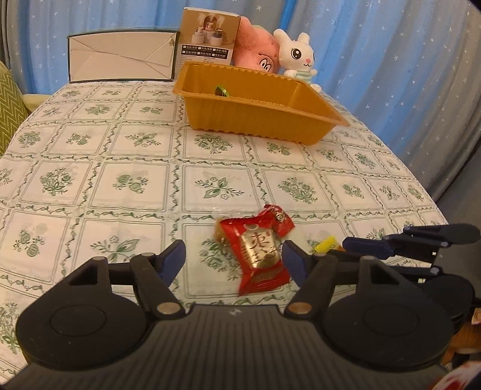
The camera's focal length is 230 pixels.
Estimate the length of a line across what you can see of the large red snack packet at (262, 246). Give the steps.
Real span ≈ 6.6 cm
Opposite edges: (254, 216), (274, 289)
Span in pixels = sqrt((274 - 254)^2 + (289 - 216)^2) = 76 px
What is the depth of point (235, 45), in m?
0.49
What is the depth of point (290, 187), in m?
0.28
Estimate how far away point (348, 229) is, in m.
0.25
